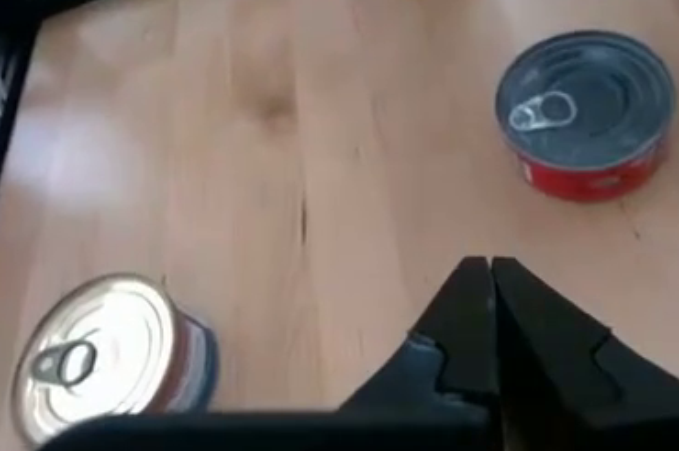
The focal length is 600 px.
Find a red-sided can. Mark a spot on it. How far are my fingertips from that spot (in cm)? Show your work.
Where the fingertips would meet: pixel (480, 287), depth ≈ 10.9 cm
Red-sided can: pixel (588, 114), depth ≈ 29.3 cm
Forward = object depth - fingertip depth = 29.3 - 10.9 = 18.4 cm
Right of the fingertips ≈ 7.0 cm
Down from the fingertips ≈ -5.3 cm
Straight-line distance = √(forward² + right² + down²) = √(18.4² + 7.0² + (-5.3)²) = 20.4 cm
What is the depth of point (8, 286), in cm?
37.1
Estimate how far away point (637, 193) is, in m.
0.294
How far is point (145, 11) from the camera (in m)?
0.494
